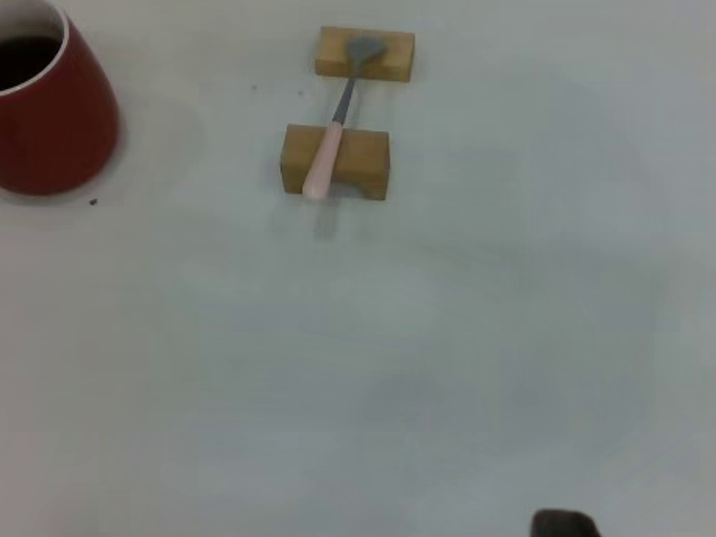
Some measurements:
i need the depth for the spoon at (x=328, y=149) It's 54.2 cm away.
camera to the cup at (x=30, y=126) distance pls It's 53.3 cm away.
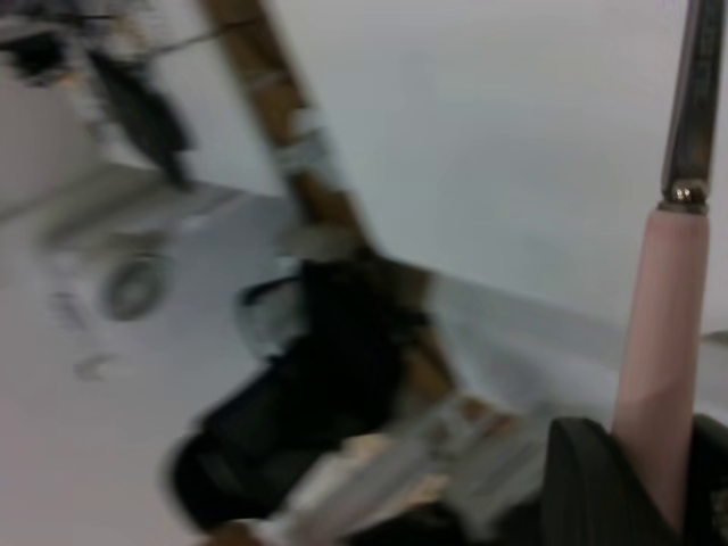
i need the depth for the spot at (x=625, y=302) It's 53.6 cm away.
camera to the spot at (x=667, y=17) distance pls It's 38.3 cm away.
